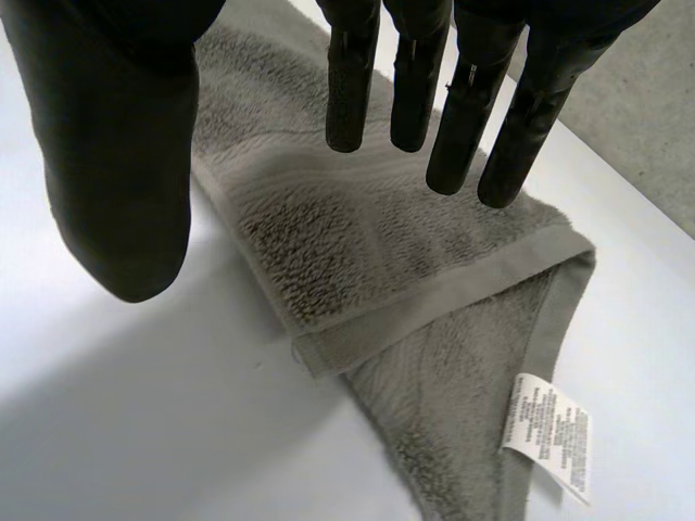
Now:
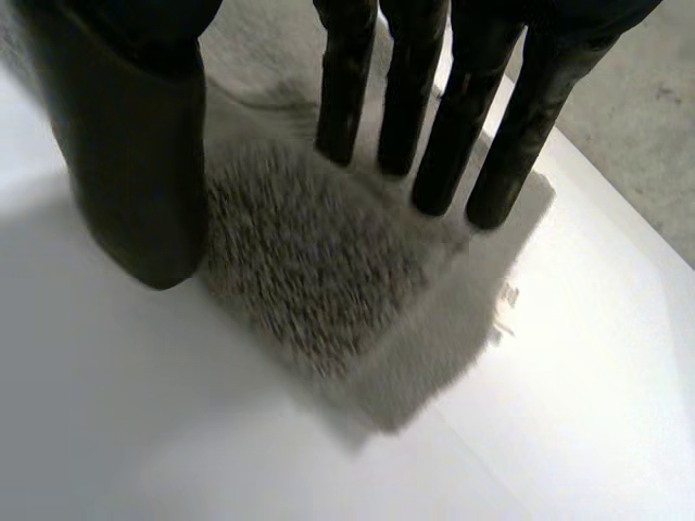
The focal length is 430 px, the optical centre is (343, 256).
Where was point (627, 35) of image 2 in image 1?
[676, 77]
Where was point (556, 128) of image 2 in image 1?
[608, 164]
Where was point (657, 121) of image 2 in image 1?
out of view
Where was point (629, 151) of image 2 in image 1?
[684, 184]
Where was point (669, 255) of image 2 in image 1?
out of view
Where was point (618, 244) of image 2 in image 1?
[669, 283]
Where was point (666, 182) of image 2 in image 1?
out of view
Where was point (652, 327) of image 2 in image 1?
out of view
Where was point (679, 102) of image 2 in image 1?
out of view
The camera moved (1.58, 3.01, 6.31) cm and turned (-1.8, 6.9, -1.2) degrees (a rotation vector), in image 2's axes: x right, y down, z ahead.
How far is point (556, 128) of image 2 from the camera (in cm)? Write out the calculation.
In image 1: (608, 164)
Lens distortion: small
Without the rotation = (608, 164) rotated by (1.8, -6.9, 1.2) degrees = (545, 161)
Shift in y = 161 − 128 = 33 px
Pixels from centre = 161 − 256 = -95 px
Depth = (focal length × move down − pixels from centre × move ahead) / shift = (430 × 3.01 − (-95) × 6.31) / 33 = (1294.3 − (-599.45)) / 33 = 1893.75 / 33 = 57.4 cm
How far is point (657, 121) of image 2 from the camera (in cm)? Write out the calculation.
In image 1: out of view, so can't triangulate
Estimated depth ≈ 51.5 cm
